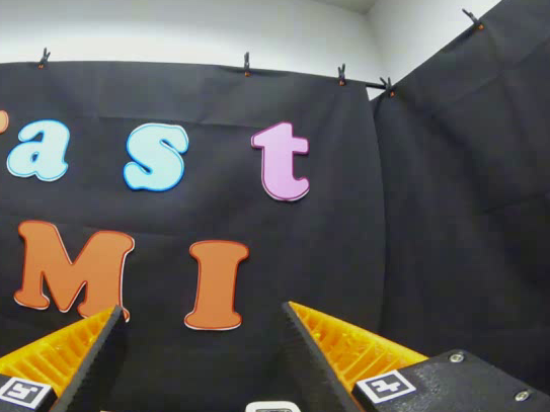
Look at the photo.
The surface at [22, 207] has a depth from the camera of 66.6 centimetres.
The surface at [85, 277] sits 67.4 centimetres from the camera.
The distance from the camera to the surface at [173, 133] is 80.0 centimetres.
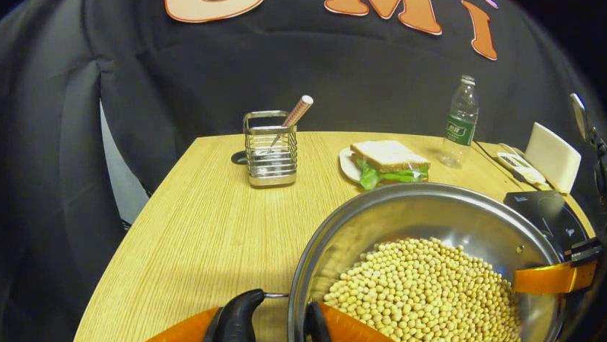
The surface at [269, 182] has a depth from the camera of 31.7 centimetres.
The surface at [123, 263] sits 17.0 centimetres from the camera.
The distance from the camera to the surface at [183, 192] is 29.9 centimetres.
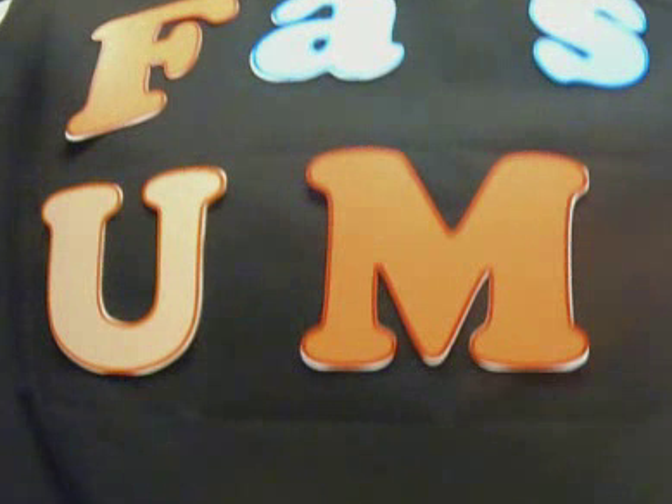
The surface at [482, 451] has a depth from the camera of 53.8 centimetres.
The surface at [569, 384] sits 53.3 centimetres from the camera.
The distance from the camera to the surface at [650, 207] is 54.6 centimetres.
